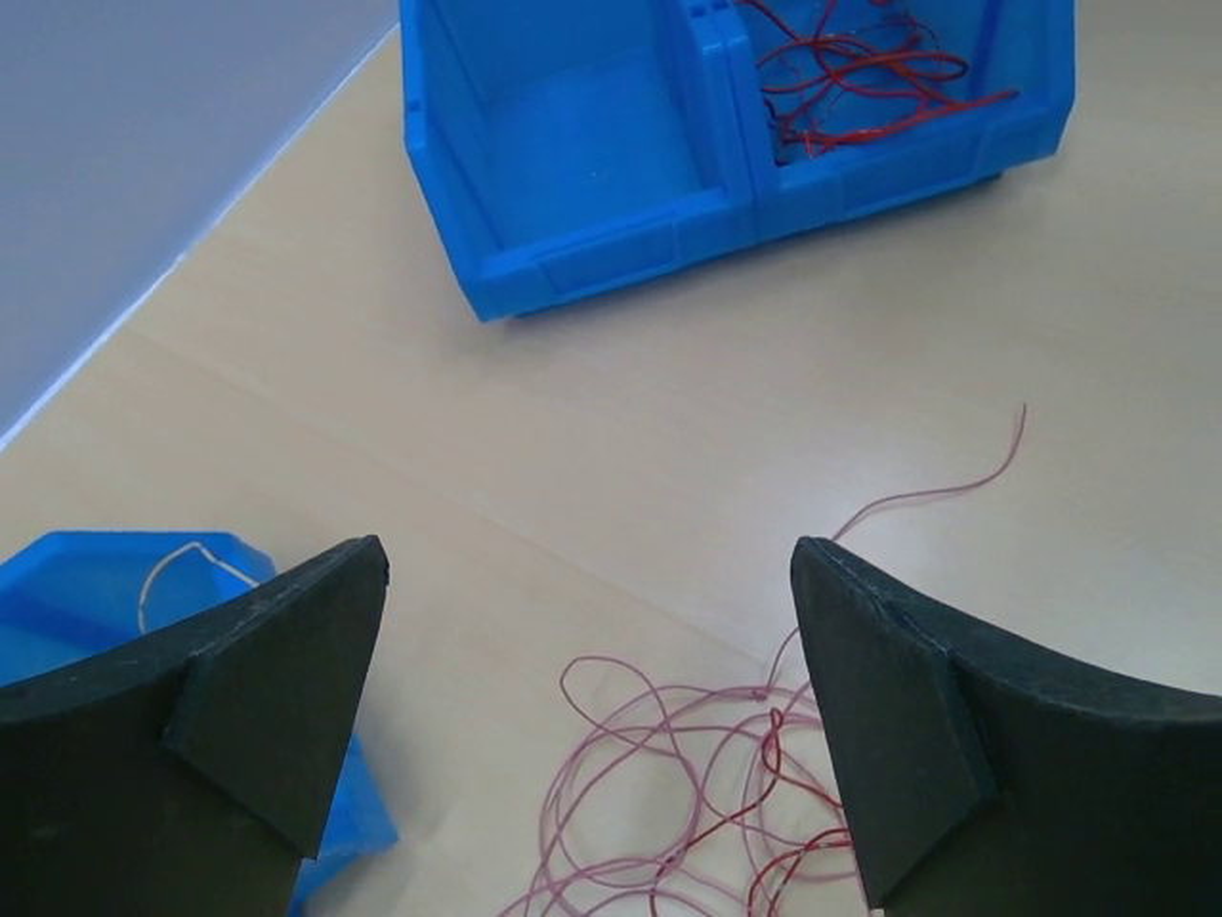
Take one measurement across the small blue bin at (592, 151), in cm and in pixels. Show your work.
Actual size ≈ 30.3 cm
Edges: (413, 159), (1033, 159)
Size in the image = 1033 − 413 = 620 px
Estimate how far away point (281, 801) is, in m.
0.105
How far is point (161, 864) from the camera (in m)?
0.078
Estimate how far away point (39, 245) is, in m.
0.456
